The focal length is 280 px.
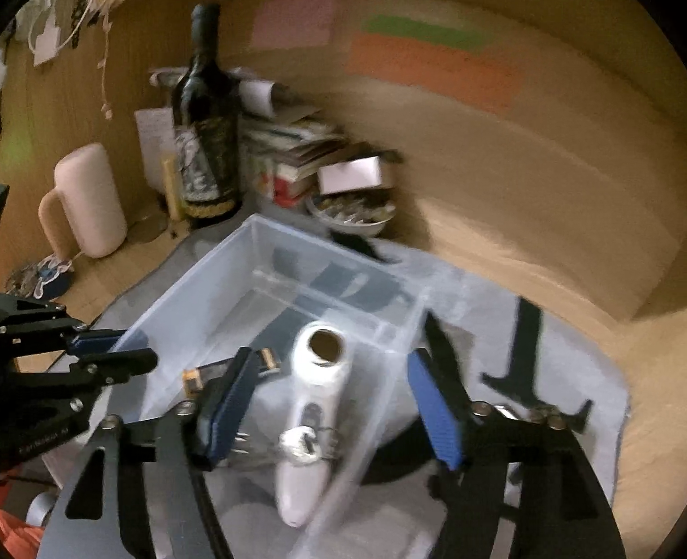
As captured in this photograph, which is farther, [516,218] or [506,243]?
[506,243]

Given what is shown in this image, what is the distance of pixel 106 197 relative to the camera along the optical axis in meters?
0.248

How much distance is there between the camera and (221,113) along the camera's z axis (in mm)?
219

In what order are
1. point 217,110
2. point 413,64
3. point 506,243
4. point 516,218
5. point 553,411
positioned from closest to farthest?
point 553,411 → point 217,110 → point 413,64 → point 516,218 → point 506,243

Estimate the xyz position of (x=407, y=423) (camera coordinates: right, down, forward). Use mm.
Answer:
(52, 113, 195)

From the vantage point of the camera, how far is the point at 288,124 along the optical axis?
0.290m

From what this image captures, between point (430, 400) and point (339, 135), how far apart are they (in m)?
0.318

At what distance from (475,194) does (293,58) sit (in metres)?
0.316

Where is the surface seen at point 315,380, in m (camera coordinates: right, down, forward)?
(-0.019, 0.068, 0.179)

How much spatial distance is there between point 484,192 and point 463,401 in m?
0.301

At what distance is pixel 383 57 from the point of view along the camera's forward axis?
0.256 m

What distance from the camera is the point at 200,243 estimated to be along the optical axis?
0.288 metres

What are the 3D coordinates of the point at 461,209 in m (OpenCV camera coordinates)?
(0.154, -0.091, 0.329)

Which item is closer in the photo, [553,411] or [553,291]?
[553,411]

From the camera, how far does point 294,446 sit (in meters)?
0.151

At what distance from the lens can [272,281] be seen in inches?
10.49

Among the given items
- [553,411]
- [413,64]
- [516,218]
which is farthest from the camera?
[516,218]

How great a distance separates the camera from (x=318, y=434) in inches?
6.33

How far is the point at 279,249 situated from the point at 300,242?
2.8 centimetres

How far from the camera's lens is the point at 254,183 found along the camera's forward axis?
1.069ft

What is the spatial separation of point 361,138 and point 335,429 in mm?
340

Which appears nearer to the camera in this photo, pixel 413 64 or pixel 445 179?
pixel 413 64

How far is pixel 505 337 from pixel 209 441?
0.299 meters
